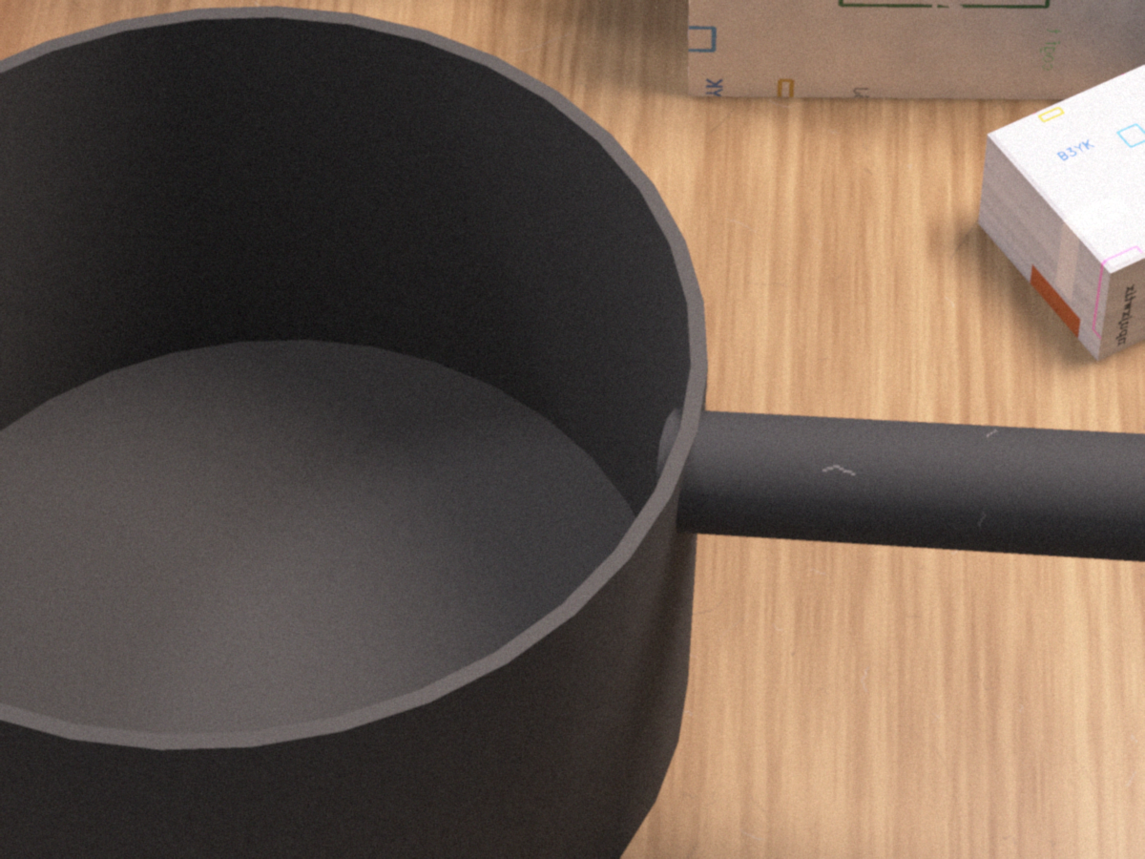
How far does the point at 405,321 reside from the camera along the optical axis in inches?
30.28

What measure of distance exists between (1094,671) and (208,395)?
0.189 meters

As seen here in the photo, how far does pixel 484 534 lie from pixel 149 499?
0.068 metres

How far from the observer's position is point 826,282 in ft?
2.604

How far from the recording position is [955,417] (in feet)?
2.526

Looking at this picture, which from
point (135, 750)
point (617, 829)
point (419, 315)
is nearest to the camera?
point (135, 750)

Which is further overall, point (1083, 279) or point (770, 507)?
point (1083, 279)

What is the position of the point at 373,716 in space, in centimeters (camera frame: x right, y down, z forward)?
(-3.2, 4.6, 61.0)

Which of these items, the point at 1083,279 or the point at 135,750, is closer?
the point at 135,750

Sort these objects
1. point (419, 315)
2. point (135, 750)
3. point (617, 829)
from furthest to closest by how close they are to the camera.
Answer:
1. point (419, 315)
2. point (617, 829)
3. point (135, 750)

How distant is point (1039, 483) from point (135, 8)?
0.991 feet

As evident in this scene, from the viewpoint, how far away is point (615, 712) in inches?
26.06

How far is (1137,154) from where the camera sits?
0.776 metres

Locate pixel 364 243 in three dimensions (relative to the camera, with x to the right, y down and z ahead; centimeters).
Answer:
(-4.2, -3.7, 75.5)

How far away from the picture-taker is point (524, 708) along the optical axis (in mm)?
631

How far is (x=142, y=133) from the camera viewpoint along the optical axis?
73.0 cm

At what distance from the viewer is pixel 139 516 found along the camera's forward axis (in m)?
0.752

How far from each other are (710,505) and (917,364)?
5.72 inches

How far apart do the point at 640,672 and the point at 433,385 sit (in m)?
0.126

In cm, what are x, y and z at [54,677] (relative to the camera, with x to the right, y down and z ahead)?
(-10.0, 4.8, 72.7)

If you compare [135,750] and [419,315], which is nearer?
[135,750]

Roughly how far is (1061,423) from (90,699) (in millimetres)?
205

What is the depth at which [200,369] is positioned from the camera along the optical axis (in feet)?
2.545
